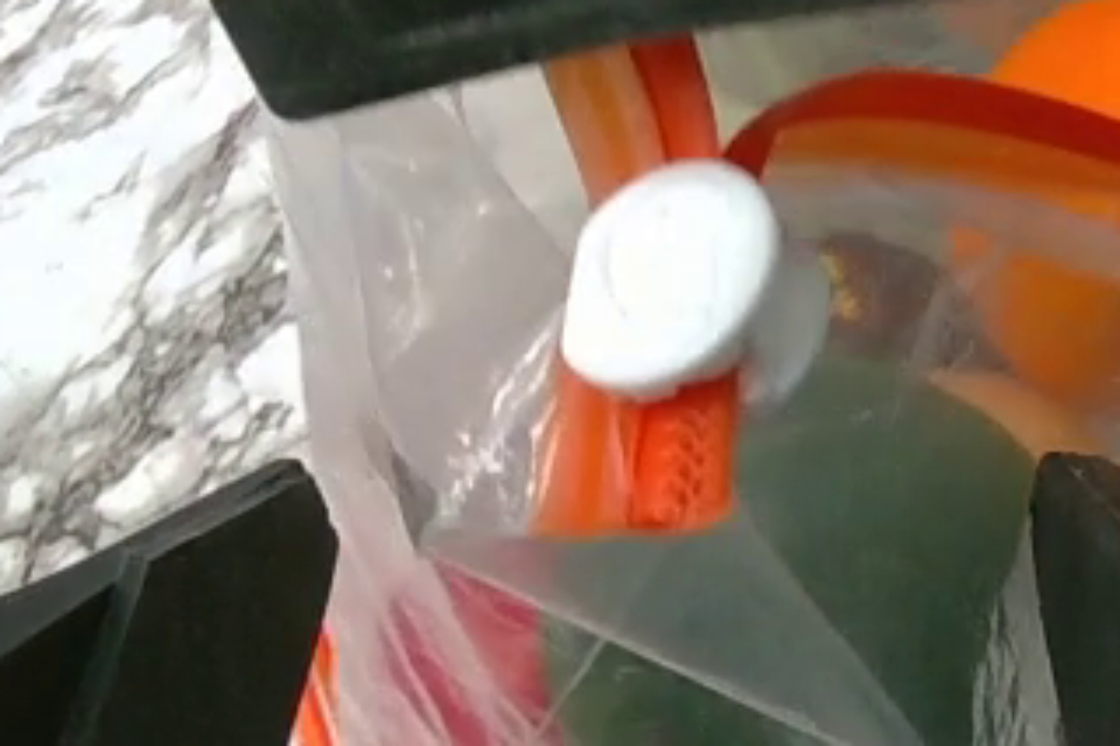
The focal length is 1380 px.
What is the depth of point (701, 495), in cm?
8.1
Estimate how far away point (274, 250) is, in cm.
47.4
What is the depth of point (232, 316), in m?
0.463
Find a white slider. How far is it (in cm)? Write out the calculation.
Pixel: (687, 281)
Endpoints: (572, 281), (827, 281)
Apparent span = 827 − 572 = 255 px
Actual span ≈ 1.5 cm
Depth = focal length × actual span ÷ apparent span = 1380 × 1.5 ÷ 255 = 8.1 cm
